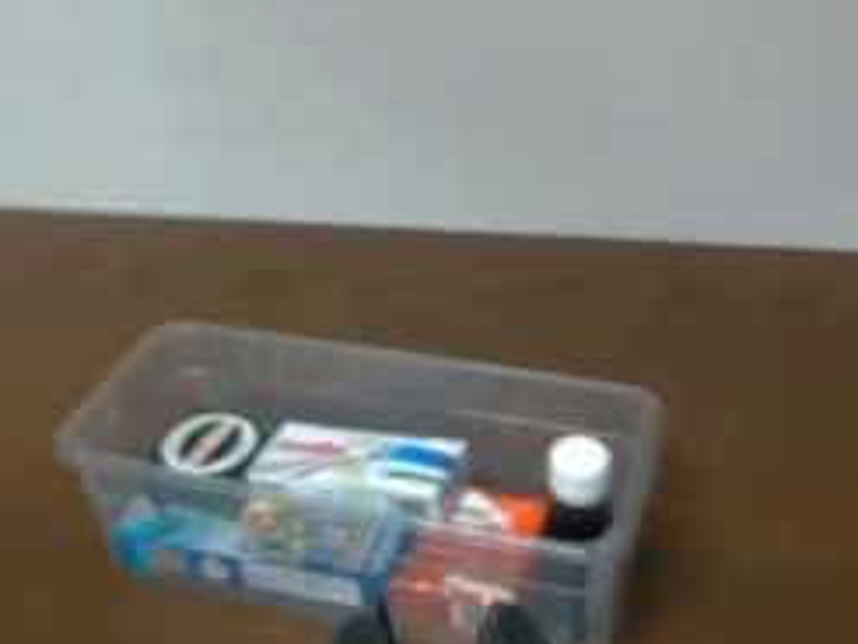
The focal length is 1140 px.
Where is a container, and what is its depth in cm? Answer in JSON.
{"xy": [201, 369], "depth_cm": 71.4}
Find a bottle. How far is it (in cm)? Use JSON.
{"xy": [579, 460], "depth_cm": 56.3}
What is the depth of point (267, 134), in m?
0.972
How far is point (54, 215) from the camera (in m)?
1.067
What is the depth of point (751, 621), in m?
0.606
